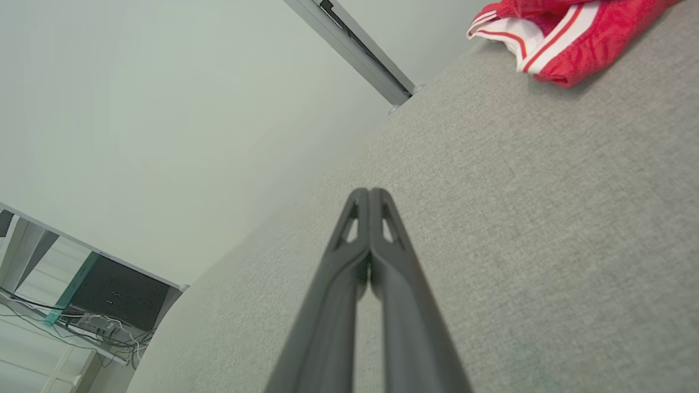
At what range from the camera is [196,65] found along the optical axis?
68.4 cm

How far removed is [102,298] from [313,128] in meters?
1.560

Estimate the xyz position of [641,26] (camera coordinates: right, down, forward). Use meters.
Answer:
(0.177, -0.103, 0.185)

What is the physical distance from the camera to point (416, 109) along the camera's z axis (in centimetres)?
37.0

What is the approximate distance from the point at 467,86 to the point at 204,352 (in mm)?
413

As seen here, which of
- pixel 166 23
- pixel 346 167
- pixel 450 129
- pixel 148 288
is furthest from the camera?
pixel 148 288

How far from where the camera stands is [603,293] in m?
0.140

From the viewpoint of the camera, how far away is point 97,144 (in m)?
0.832

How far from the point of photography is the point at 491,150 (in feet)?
0.765

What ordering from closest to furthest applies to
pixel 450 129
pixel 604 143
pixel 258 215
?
pixel 604 143
pixel 450 129
pixel 258 215

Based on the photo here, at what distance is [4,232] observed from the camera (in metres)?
1.005

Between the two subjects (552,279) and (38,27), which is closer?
(552,279)

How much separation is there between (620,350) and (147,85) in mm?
846

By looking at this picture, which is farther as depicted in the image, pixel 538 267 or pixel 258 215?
pixel 258 215

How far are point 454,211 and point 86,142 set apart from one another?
36.56 inches

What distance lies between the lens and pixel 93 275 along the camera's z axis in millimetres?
1644

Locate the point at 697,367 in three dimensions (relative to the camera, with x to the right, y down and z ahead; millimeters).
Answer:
(121, 60, 107)

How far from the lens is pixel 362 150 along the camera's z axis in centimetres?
41.1

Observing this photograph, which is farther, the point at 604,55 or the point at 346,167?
the point at 346,167

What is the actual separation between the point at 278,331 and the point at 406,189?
170 mm

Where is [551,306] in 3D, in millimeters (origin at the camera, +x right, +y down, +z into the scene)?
(94, 51, 153)

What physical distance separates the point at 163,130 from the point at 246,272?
511 mm

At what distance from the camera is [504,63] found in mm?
289
